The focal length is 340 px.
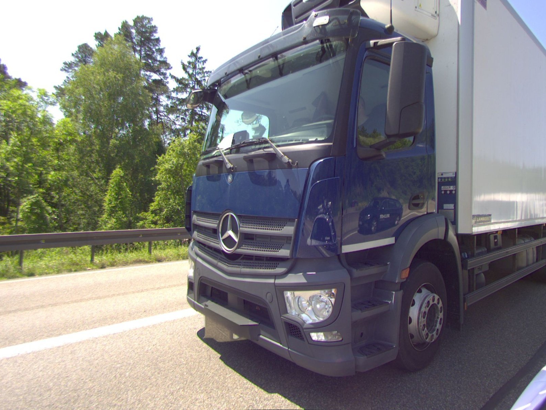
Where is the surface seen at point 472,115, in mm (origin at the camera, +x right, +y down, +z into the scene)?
(2064, -887, 3441)

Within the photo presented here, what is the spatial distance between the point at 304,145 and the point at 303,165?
17 centimetres

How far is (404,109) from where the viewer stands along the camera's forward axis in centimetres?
241

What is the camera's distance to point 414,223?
2.96 metres

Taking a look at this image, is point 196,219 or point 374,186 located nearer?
point 374,186

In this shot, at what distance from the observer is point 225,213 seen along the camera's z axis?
3.37 metres

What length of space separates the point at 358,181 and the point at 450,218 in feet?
5.55

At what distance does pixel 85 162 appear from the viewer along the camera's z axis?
89.0 ft

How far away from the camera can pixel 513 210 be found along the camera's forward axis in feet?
14.1

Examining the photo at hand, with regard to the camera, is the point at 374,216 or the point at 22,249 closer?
the point at 374,216

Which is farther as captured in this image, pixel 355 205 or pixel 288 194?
pixel 288 194

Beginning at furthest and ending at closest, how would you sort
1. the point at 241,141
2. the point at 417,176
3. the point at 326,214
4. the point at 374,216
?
the point at 241,141 > the point at 417,176 > the point at 374,216 > the point at 326,214

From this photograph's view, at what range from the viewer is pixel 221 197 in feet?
11.2

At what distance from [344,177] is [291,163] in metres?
0.47

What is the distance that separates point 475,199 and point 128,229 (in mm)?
7414

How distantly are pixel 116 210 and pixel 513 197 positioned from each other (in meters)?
18.5

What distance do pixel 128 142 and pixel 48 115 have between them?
28.7ft

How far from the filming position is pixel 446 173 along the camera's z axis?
12.0ft

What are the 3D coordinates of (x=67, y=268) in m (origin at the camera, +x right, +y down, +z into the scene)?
(-4.59, 1.36, 7.70)

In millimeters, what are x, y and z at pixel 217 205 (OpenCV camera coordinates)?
(-554, 6, 3422)

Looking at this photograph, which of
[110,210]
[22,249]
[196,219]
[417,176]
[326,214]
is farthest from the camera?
[110,210]

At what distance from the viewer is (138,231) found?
27.6ft

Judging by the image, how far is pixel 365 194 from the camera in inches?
101
